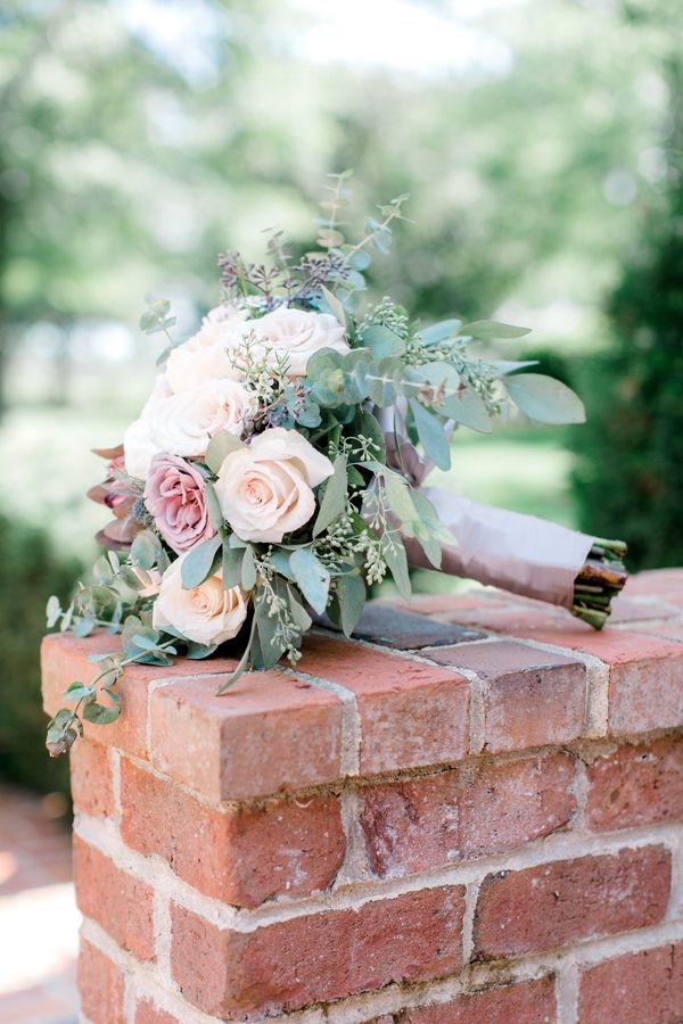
The true width of the eucalyptus leaf near column 544, row 398 is 34 millimetres.
In reality, the satin ribbon wrap near column 490, row 534 is 62 millimetres wide.
The length of the mauve rose near column 178, row 502 is about 67 millimetres.
Measured across, the white rose near column 271, row 485 comes to 77 millimetres.
The longest side of the eucalyptus leaf near column 544, row 398 is approximately 66 millimetres.
